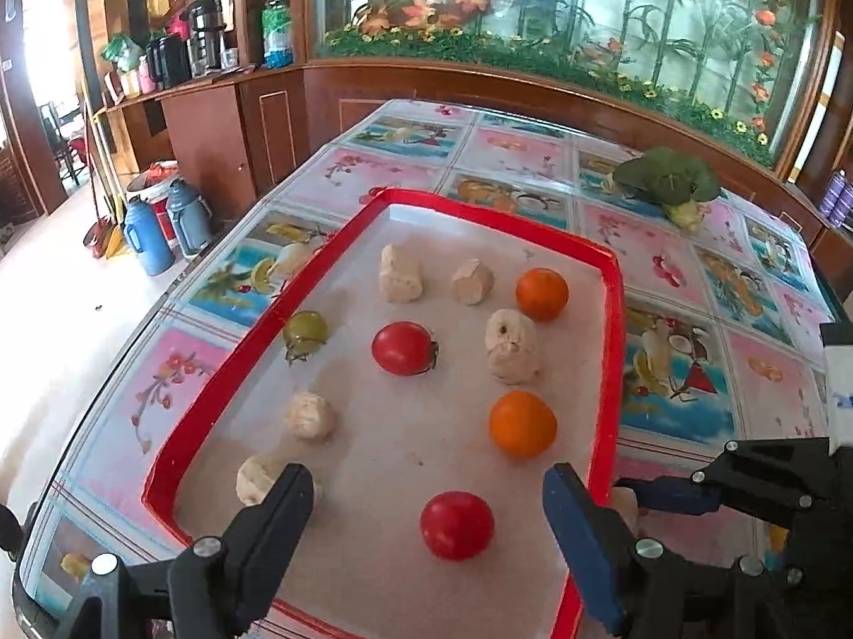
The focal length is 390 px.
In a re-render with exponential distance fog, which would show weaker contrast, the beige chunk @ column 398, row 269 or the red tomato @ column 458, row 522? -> The beige chunk.
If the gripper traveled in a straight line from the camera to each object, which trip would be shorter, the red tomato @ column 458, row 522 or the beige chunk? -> The red tomato.
